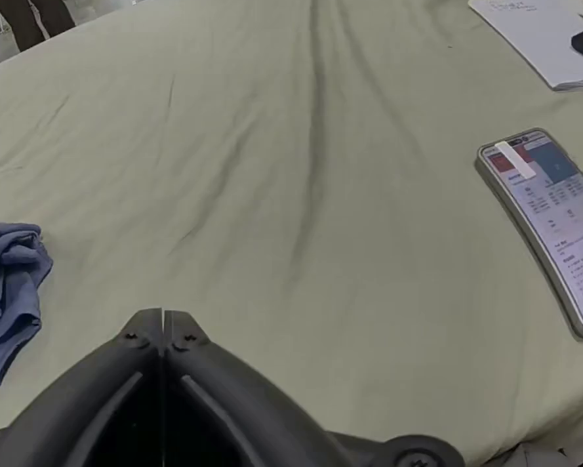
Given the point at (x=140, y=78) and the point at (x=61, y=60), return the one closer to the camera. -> point at (x=140, y=78)
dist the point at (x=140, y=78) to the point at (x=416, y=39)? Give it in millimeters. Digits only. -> 378
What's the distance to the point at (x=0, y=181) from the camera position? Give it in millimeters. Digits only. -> 356
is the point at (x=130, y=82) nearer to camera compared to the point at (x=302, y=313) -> no
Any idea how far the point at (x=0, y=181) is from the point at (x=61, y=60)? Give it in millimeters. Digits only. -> 464
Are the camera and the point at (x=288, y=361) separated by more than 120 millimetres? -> yes
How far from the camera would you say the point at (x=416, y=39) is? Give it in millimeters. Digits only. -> 388
